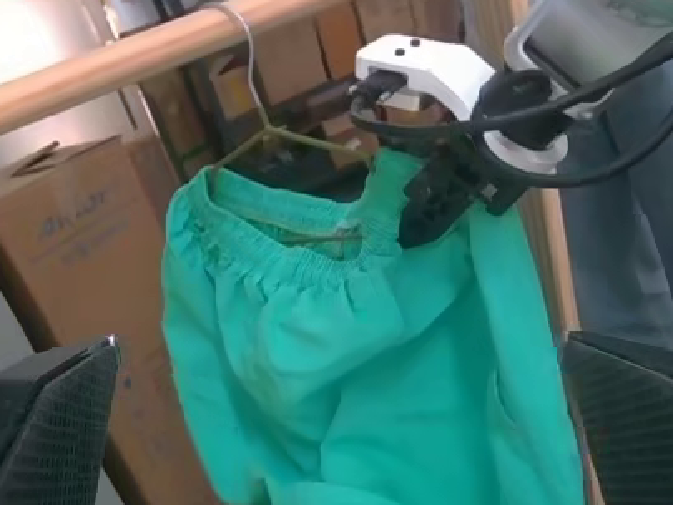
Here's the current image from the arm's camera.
Find the depth of the spot at pixel (266, 208).
about 43.9 cm
Could you work out the distance between the spot at pixel (261, 354) and the spot at pixel (231, 220)?
about 9.1 cm
Measured from the camera, is the spot at pixel (0, 250) farther than the wooden rail seen at (93, 70)?
yes
